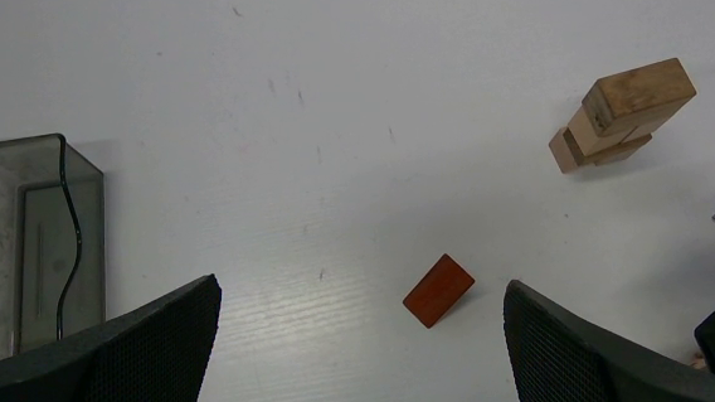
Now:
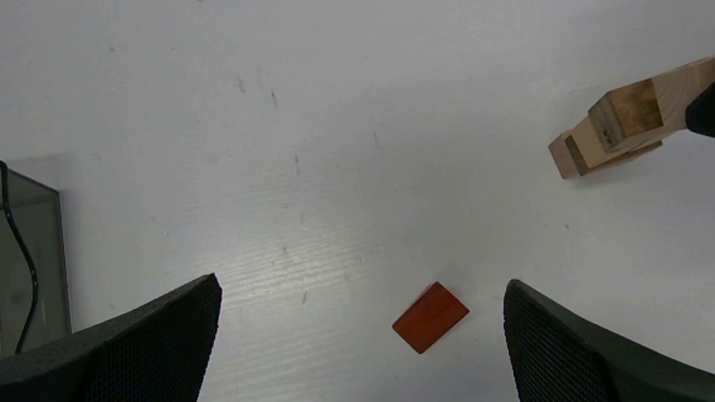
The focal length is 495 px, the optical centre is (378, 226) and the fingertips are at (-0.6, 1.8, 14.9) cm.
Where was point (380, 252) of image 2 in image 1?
[393, 233]
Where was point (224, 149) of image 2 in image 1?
[254, 140]
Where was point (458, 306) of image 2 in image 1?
[464, 276]
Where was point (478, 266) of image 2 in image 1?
[484, 249]
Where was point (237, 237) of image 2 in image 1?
[262, 218]
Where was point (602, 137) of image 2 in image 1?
[594, 123]
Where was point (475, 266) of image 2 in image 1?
[480, 248]
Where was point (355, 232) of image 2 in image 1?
[370, 216]
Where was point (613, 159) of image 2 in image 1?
[607, 149]
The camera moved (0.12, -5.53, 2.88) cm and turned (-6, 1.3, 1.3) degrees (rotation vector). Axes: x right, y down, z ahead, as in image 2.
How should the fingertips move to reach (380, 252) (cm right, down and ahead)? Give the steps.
Same point in image 1: (393, 233)
Lens distortion: small
With the camera's turn undone = (393, 233) rotated by (6, -1.3, -1.3) degrees = (381, 181)
Parallax in y = 181 - 252 = -71 px
Pixels from centre = 181 - 226 = -45 px
Depth = (focal length · move down - pixels from centre · move ahead) / parallax = (495 · (-5.53) - (-45) · 2.88) / (-71) = (-2737.35 - (-129.6)) / (-71) = -2607.75 / (-71) = 36.7 cm
Right of the camera = (x - centre x) · depth / focal length = (380 - 378) · 36.7 / 495 = 0.1 cm
Down from the camera = (y - centre y) · depth / focal length = (252 - 226) · 36.7 / 495 = 1.9 cm
From the fingertips = (right, down, depth) - fingertips = (0.1, 1.9, 36.7) - (-0.6, 1.8, 14.9) = (0.7, 0.1, 21.8) cm
Between the fingers? no
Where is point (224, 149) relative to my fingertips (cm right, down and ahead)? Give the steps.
Same point in image 1: (254, 140)
Lens distortion: small
With the camera's turn undone = (254, 140) rotated by (6, -1.3, -1.3) degrees = (236, 88)
Parallax in y = 88 - 149 = -61 px
Pixels from centre = 88 - 226 = -138 px
Depth = (focal length · move down - pixels from centre · move ahead) / parallax = (495 · (-5.53) - (-138) · 2.88) / (-61) = (-2737.35 - (-397.44)) / (-61) = -2339.91 / (-61) = 38.4 cm
Right of the camera = (x - centre x) · depth / focal length = (224 - 378) · 38.4 / 495 = -11.9 cm
Down from the camera = (y - centre y) · depth / focal length = (149 - 226) · 38.4 / 495 = -6.0 cm
From the fingertips = (right, down, depth) - fingertips = (-11.9, -6.0, 38.4) - (-0.6, 1.8, 14.9) = (-11.3, -7.8, 23.5) cm
Between the fingers? no
